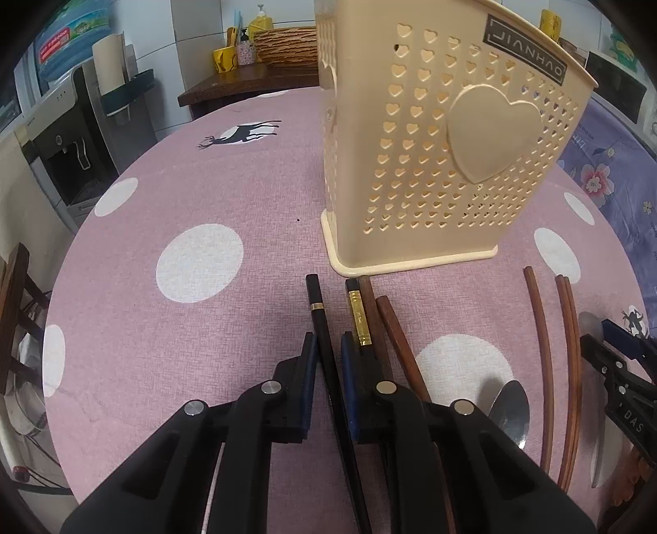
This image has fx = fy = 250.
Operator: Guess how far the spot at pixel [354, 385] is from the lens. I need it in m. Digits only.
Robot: 0.079
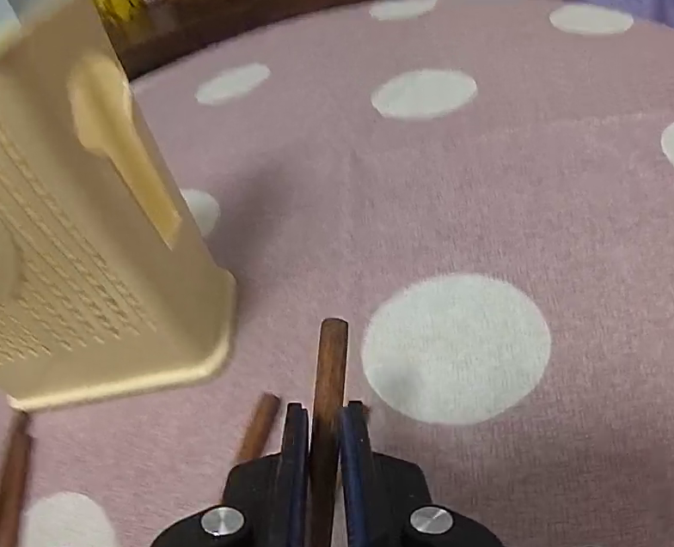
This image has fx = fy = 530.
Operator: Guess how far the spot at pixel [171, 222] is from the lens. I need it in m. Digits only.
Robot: 0.200
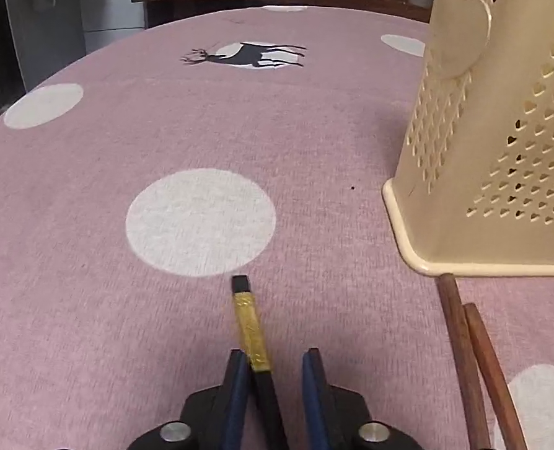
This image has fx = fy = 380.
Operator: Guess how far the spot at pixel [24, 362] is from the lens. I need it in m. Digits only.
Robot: 0.118
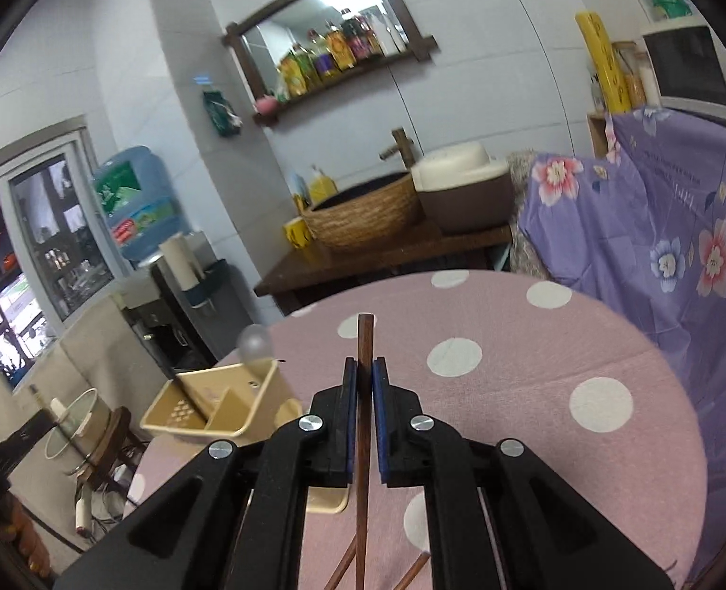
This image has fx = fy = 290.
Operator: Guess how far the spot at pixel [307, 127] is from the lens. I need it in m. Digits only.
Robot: 1.028
